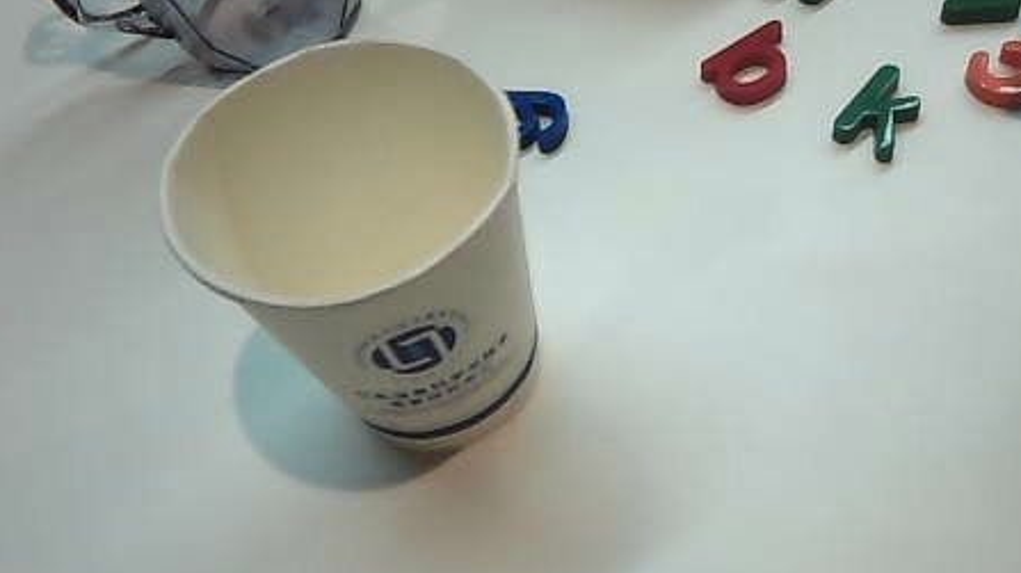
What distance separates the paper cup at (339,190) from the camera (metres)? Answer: Around 0.255 m.
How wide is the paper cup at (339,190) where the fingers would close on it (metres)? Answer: About 0.093 m across.
